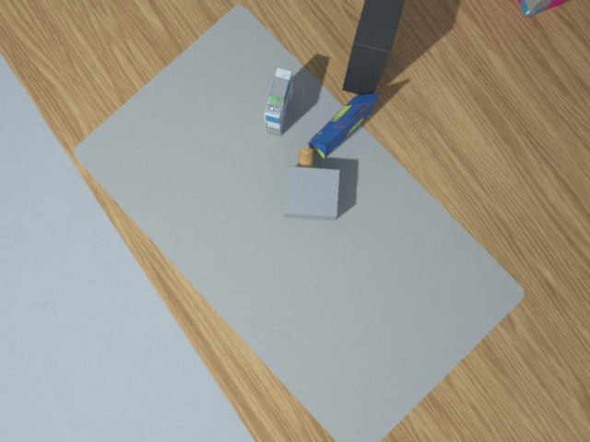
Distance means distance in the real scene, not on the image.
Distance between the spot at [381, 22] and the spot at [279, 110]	14.4 cm
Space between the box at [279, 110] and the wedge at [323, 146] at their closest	3.4 cm
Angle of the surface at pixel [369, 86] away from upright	0 degrees
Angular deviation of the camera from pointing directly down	7 degrees
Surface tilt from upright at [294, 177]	90 degrees
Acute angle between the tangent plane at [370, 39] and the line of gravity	90 degrees
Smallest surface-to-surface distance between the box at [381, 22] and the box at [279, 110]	6.3 cm
